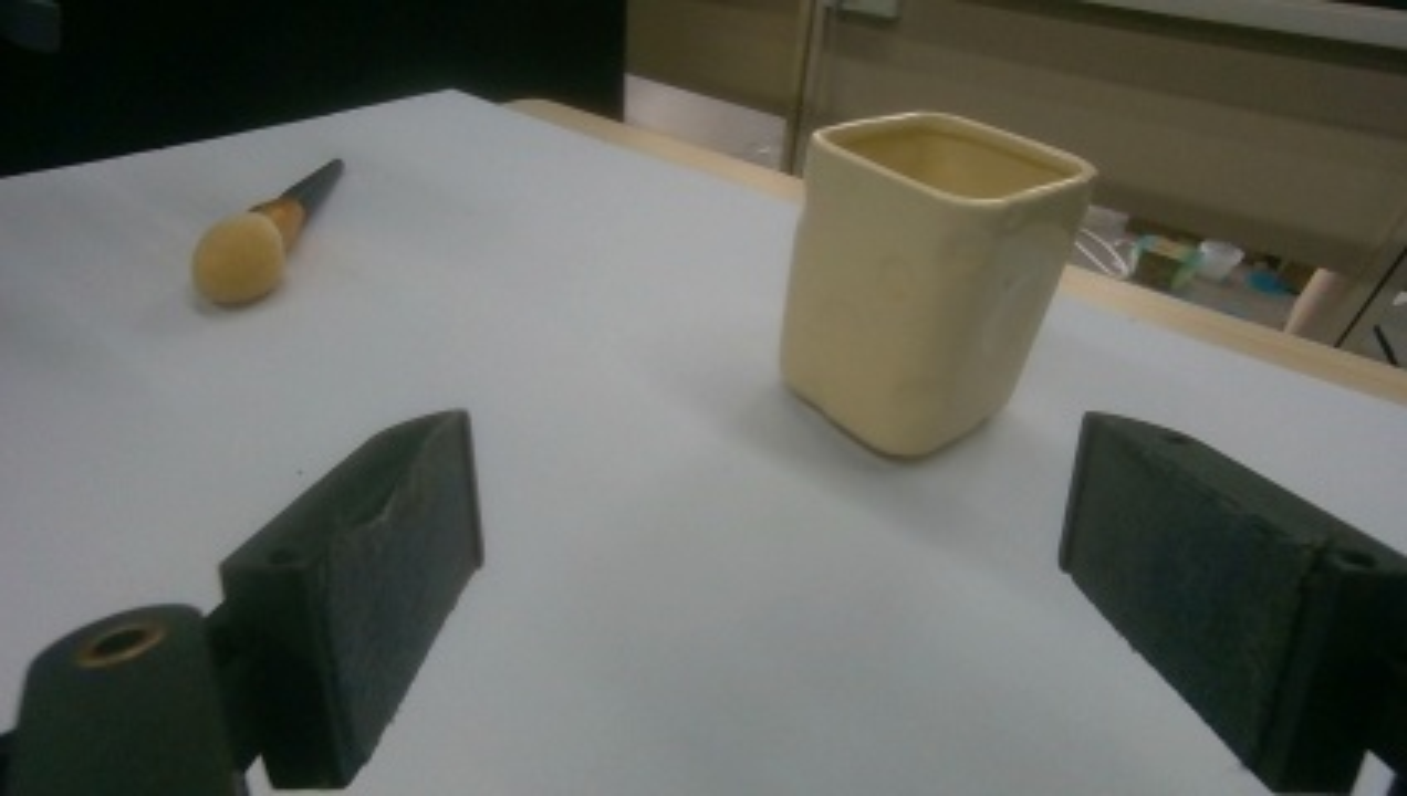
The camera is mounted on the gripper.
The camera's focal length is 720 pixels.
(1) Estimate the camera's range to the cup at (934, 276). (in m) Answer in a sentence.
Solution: Looking through the camera, the cup at (934, 276) is about 0.233 m away.
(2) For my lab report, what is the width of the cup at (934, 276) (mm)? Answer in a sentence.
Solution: In reality, the cup at (934, 276) is 97 mm wide.
